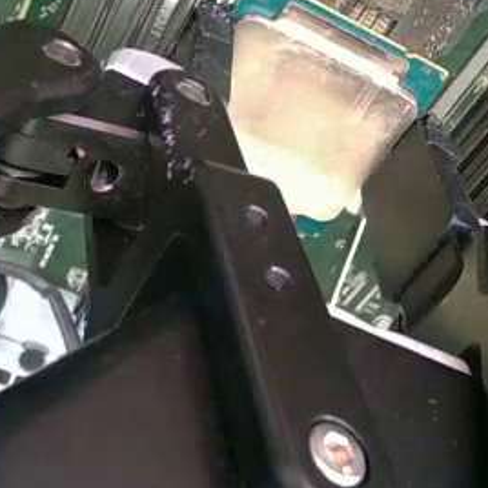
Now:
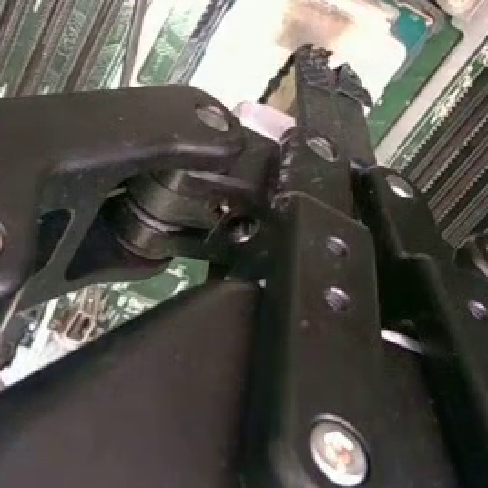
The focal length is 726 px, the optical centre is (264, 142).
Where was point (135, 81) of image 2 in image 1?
hidden
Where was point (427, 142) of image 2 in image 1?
[470, 110]
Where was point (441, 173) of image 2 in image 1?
[482, 138]
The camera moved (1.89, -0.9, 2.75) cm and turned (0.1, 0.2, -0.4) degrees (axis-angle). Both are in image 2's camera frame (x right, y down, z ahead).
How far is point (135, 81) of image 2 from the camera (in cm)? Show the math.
Match in image 1: hidden, so can't triangulate
Estimated depth ≈ 18.5 cm
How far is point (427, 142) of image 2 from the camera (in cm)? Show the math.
Match in image 1: (470, 110)
Lens distortion: small
With the camera's turn undone = (470, 110) rotated by (-0.1, -0.2, 0.4) degrees = (467, 113)
Shift in x = 467 - 427 = 40 px
Pixels from centre = 467 - 264 = 203 px
Depth = (focal length · move right - pixels from centre · move ahead) / shift = (726 · 1.89 - 203 · 2.75) / 40 = (1372.14 - 558.25) / 40 = 813.89 / 40 = 20.3 cm
